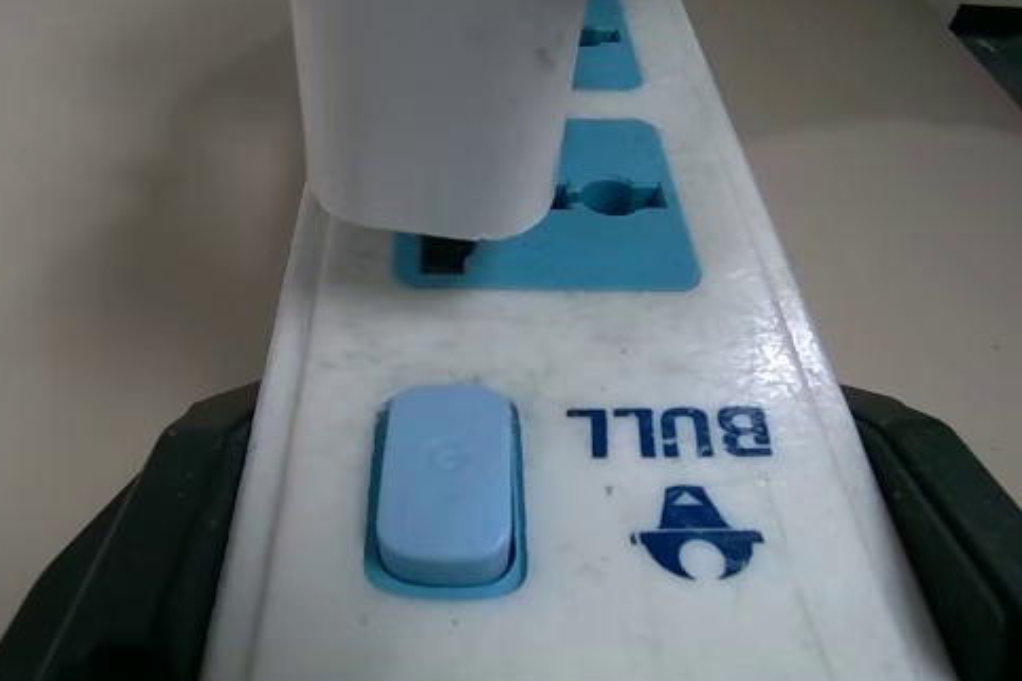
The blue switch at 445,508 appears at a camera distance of 7 centimeters.
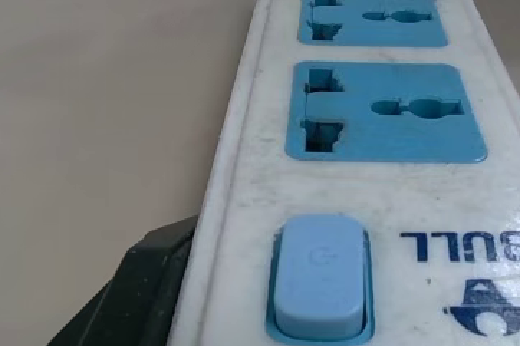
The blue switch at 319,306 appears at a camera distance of 6 centimeters.
